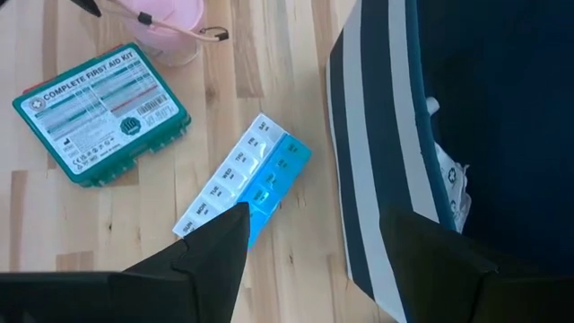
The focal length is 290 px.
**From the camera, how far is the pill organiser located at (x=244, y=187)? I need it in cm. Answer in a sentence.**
I'd estimate 37.3 centimetres.

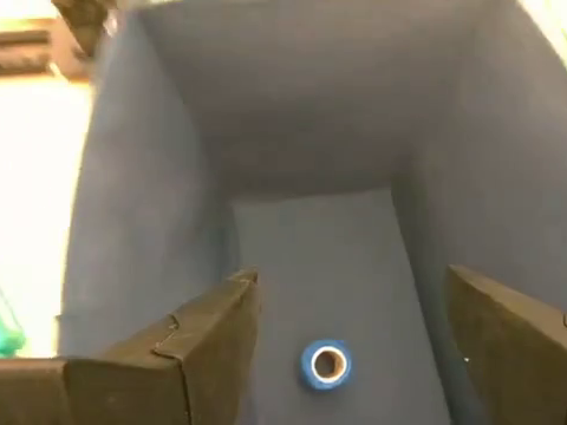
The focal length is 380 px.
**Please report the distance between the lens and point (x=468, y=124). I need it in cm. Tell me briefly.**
31.4 centimetres, roughly.

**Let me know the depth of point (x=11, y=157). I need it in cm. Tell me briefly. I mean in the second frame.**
About 51.0 centimetres from the camera.

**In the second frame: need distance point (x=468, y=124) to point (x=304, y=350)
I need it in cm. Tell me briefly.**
About 27.3 centimetres, straight-line.

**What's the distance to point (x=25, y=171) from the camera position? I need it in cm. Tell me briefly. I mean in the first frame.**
34.1 centimetres or so.

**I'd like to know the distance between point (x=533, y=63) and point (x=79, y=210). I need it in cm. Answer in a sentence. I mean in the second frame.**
I'd say 29.3 centimetres.

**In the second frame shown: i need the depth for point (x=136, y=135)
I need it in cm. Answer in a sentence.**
It's about 24.7 centimetres away.

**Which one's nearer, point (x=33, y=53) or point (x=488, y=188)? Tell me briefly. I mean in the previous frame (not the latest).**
Point (x=33, y=53), I think.

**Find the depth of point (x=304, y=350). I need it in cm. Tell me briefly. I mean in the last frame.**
40.4 centimetres, roughly.

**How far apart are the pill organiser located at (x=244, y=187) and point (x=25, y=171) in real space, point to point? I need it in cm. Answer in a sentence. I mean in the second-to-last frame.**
The distance is about 25.7 centimetres.

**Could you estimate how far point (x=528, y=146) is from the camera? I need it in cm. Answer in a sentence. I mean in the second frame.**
I'd estimate 25.8 centimetres.

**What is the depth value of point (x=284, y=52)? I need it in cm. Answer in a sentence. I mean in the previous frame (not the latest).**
I'd estimate 45.4 centimetres.

